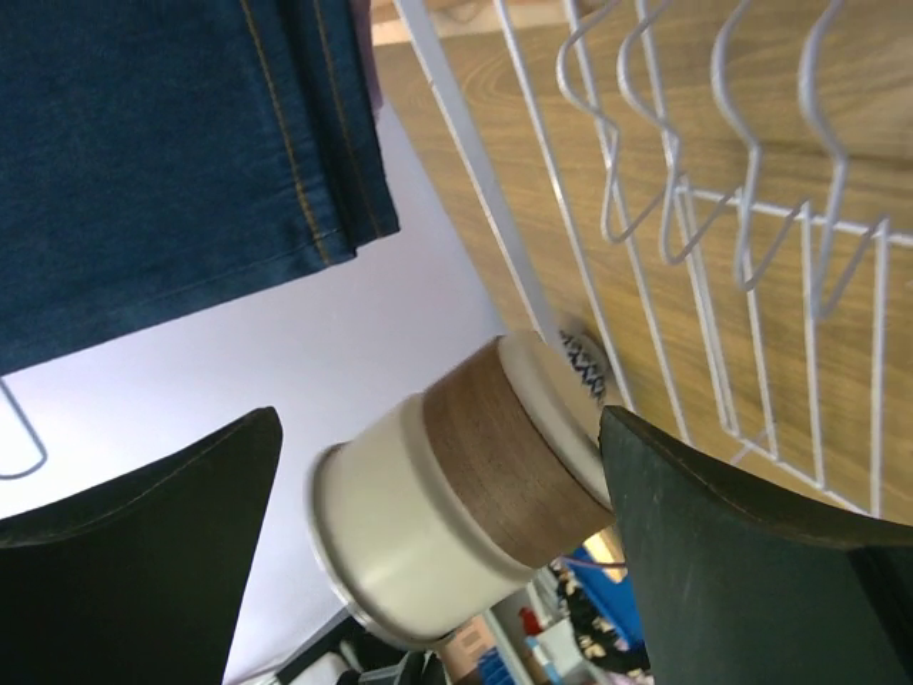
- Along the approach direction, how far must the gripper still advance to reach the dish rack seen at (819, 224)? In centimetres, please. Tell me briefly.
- Estimated 12.0 cm.
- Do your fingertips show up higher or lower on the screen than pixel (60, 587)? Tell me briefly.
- In the picture, the fingertips appear higher than pixel (60, 587).
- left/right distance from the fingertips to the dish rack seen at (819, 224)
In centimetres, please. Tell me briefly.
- Close to 16.8 cm to the right.
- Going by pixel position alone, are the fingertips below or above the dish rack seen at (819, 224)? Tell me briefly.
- The fingertips appear below the dish rack seen at (819, 224) in the image.
